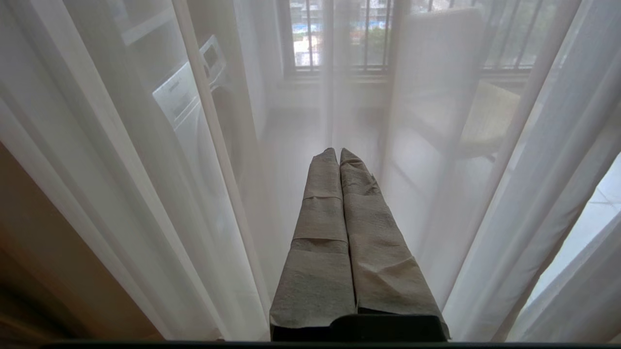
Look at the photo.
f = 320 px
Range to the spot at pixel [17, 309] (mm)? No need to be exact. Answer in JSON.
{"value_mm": 781}

